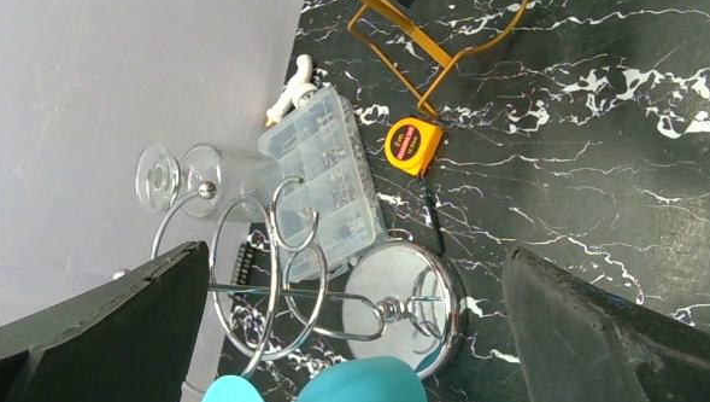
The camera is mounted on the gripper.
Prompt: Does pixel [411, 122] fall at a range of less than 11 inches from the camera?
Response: no

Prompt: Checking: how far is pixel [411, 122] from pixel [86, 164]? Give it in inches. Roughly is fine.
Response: 14 inches

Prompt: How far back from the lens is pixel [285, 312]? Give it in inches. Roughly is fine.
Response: 26 inches

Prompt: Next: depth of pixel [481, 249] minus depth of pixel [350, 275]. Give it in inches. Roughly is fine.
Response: -4 inches

